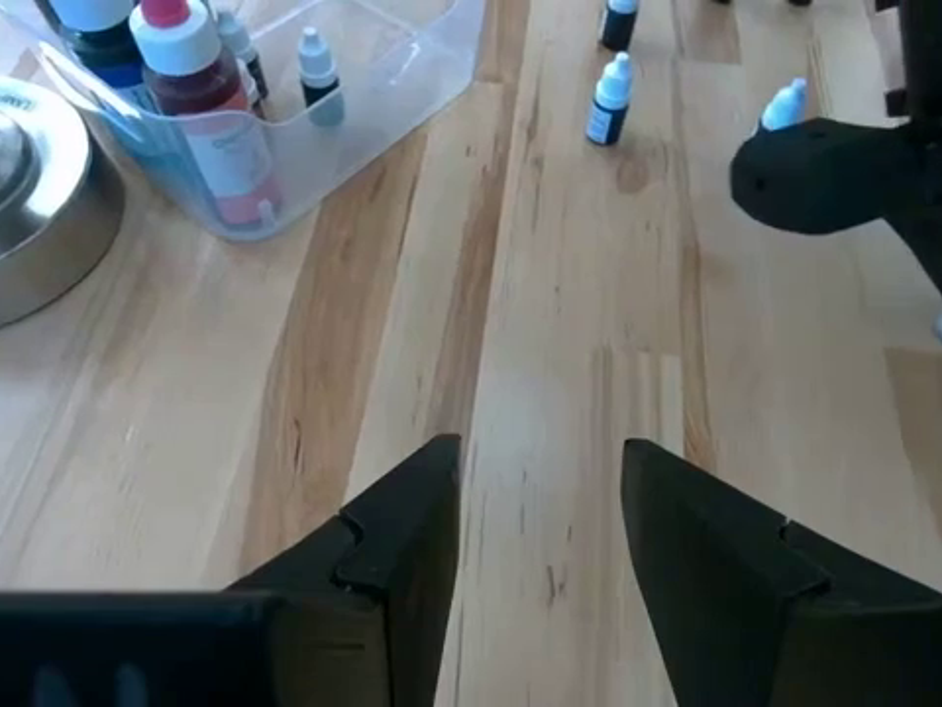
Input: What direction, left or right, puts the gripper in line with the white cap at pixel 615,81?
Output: right
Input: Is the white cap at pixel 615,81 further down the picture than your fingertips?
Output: no
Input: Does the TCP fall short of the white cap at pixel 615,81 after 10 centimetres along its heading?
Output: yes
